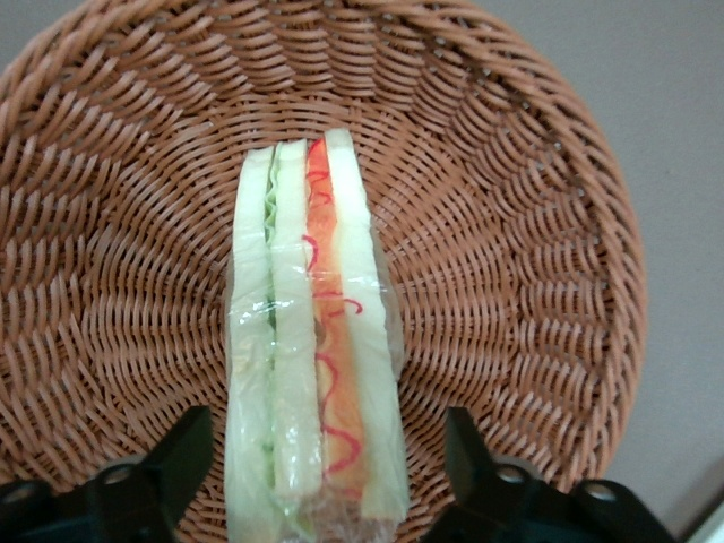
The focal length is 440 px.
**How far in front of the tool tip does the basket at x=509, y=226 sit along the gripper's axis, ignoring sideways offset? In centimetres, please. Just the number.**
6.2

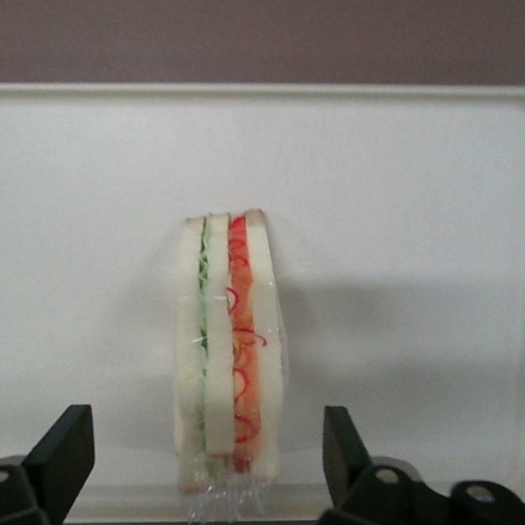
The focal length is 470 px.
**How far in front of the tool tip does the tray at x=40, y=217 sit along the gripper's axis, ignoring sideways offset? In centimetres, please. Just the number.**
12.3

